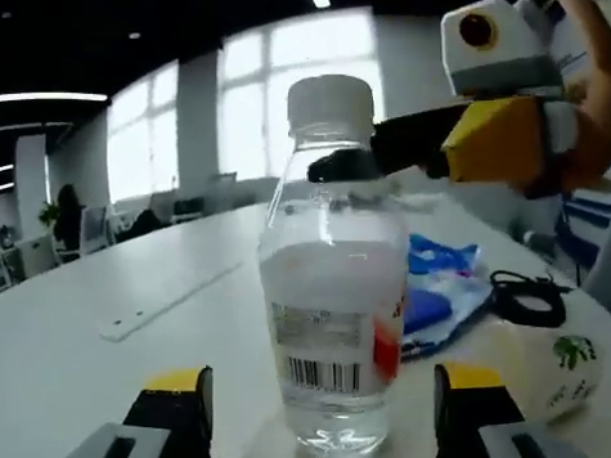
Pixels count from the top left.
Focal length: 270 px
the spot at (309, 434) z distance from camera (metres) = 0.10
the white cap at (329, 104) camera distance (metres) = 0.08
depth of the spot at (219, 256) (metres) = 0.54
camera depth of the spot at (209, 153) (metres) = 2.85
